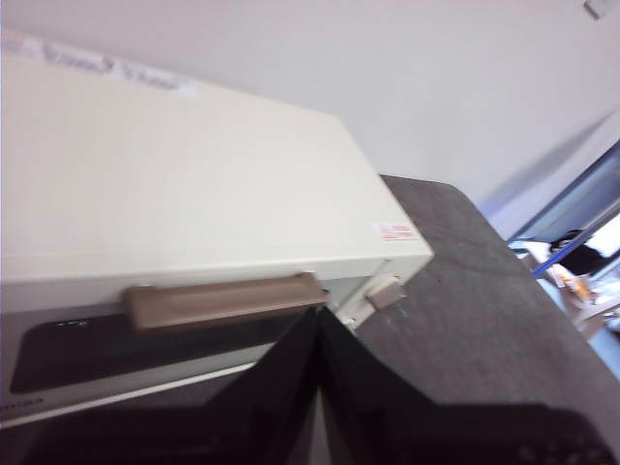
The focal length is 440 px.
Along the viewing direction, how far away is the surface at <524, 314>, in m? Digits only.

0.876

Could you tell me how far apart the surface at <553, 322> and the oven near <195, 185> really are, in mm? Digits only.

874

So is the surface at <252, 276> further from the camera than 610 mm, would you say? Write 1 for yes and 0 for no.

0

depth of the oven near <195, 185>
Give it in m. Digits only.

0.294

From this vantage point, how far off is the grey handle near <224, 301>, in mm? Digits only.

261

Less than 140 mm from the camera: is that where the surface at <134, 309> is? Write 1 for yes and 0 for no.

0

